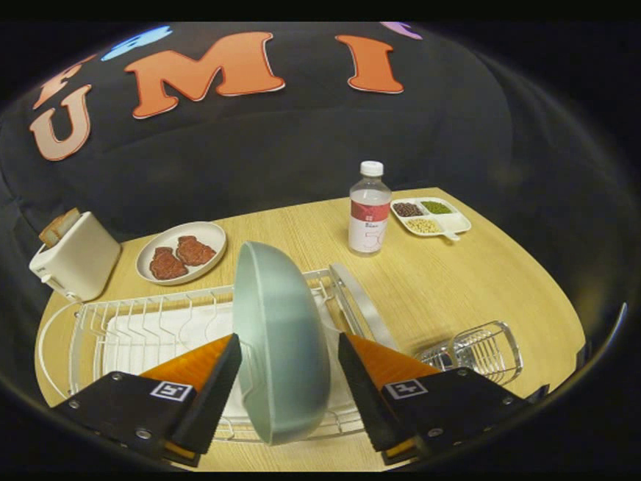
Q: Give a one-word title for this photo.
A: Tabletop
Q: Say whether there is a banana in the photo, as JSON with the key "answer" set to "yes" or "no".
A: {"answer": "no"}
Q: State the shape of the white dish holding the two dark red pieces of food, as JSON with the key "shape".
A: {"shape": "round"}
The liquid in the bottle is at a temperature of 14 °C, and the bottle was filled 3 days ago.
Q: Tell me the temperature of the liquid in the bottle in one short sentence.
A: The liquid in the bottle is at 14 °C.
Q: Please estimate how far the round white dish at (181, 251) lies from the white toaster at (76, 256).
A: About 23.3 cm.
